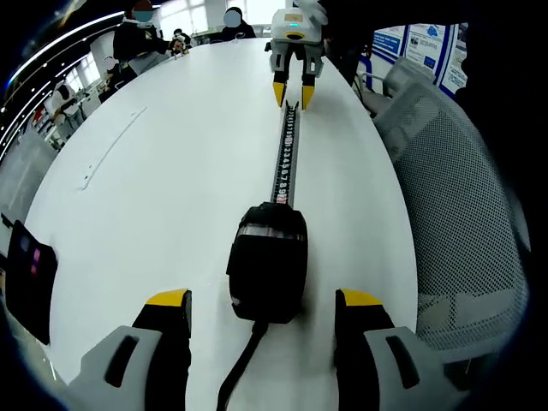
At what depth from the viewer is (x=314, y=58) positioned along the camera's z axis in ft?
0.725

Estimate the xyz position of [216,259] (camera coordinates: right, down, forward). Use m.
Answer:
(-0.054, 0.052, 0.173)

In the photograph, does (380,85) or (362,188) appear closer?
(362,188)

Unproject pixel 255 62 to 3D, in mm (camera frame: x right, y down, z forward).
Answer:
(-54, -565, 531)

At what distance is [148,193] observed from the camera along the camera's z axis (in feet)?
0.714

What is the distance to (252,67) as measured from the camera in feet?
1.601

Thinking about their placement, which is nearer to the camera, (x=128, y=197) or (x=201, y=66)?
(x=128, y=197)

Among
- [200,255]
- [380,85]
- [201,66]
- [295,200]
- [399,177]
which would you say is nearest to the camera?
[200,255]

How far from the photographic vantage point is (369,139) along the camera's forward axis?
270mm

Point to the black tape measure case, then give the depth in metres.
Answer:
(267,258), 0.089 metres

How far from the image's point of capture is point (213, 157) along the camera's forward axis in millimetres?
247

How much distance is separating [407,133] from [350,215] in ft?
0.698

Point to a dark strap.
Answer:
[241,371]

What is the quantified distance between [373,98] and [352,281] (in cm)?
154.7

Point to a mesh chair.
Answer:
[454, 171]

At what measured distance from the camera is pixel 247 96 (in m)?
0.350

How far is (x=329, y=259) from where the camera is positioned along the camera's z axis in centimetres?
17.1

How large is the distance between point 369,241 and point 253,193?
0.147 m

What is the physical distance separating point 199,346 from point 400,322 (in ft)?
0.689

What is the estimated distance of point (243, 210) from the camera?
20.3cm
